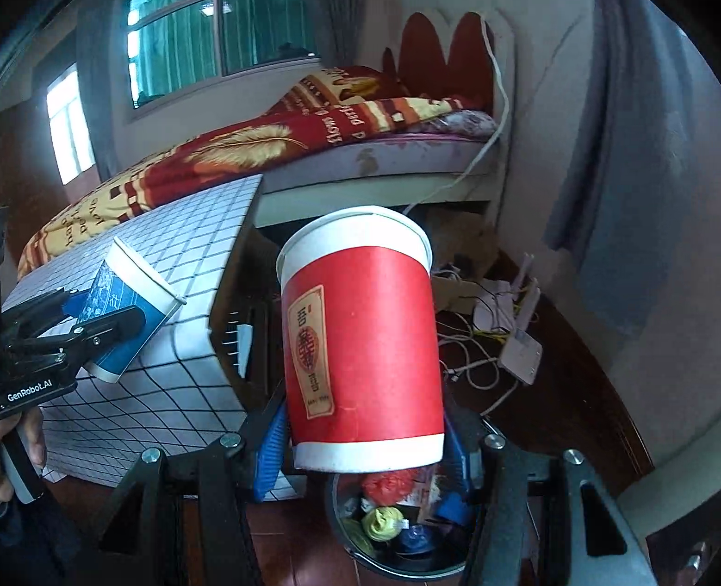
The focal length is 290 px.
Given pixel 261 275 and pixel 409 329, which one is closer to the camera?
pixel 409 329

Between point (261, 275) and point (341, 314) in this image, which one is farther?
point (261, 275)

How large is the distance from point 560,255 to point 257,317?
860mm

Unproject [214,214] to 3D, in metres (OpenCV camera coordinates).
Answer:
(-0.252, -0.139, 0.433)

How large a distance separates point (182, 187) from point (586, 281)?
927 millimetres

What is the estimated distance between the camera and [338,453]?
66 millimetres

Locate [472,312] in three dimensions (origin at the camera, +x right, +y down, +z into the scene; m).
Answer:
(0.329, 0.053, 0.788)

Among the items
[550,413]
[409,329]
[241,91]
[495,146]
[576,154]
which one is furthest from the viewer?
[241,91]

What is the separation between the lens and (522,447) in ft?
1.60

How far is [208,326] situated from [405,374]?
20.2 centimetres

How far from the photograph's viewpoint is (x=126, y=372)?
0.660 feet

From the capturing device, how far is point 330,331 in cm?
7.9

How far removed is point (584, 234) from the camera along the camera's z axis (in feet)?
1.37

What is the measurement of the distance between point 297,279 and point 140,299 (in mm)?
124

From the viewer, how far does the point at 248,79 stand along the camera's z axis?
4.923 feet

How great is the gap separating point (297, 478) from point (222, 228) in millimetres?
470

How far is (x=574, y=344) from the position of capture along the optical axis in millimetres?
620

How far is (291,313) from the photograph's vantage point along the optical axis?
0.09 metres

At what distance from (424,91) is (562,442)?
1.40 metres

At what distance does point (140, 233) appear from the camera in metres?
0.46

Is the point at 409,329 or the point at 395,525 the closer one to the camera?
the point at 409,329

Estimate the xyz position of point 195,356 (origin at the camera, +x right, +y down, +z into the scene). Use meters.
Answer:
(-0.144, 0.053, 0.215)

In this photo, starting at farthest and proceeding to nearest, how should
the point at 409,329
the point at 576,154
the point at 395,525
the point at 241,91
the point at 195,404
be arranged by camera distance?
the point at 241,91 → the point at 576,154 → the point at 395,525 → the point at 195,404 → the point at 409,329
